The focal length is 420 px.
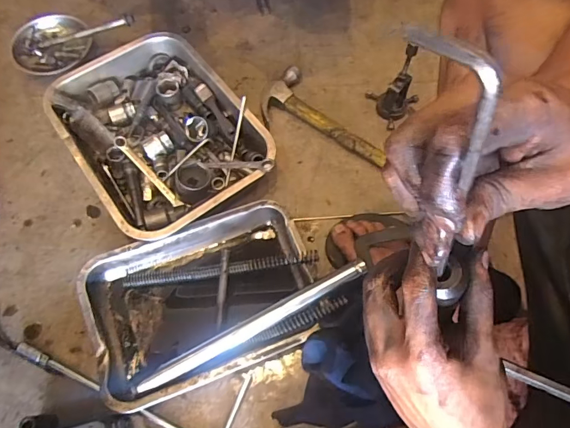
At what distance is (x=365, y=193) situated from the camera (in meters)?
0.697

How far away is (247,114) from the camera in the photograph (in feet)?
2.260

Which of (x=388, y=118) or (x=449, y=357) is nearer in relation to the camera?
(x=449, y=357)

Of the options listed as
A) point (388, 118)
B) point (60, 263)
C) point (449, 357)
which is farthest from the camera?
point (388, 118)

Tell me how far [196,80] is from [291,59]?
202mm

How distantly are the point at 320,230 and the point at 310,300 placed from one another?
142 millimetres

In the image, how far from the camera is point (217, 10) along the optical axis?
91.9 centimetres

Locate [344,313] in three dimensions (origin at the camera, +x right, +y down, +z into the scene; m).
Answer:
(0.077, 0.129, 0.549)

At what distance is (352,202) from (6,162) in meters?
0.601

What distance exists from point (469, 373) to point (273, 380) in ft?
1.267

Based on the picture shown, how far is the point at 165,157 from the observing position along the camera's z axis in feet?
2.289

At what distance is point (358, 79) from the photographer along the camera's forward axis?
2.663 ft

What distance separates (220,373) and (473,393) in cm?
37.0

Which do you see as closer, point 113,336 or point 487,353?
point 487,353

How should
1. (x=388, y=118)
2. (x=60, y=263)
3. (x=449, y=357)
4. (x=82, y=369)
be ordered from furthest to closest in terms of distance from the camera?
(x=388, y=118) → (x=60, y=263) → (x=82, y=369) → (x=449, y=357)

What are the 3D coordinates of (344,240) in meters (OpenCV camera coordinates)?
(0.088, 0.039, 0.627)

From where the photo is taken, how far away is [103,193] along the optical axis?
0.624 m

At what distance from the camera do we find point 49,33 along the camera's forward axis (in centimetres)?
85.0

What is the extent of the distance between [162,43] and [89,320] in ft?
1.633

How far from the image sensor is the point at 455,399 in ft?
0.777

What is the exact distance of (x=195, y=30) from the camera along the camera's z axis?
886 mm

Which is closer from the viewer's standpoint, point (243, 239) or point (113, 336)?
point (113, 336)

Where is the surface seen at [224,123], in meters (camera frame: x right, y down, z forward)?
(-0.105, -0.156, 0.730)
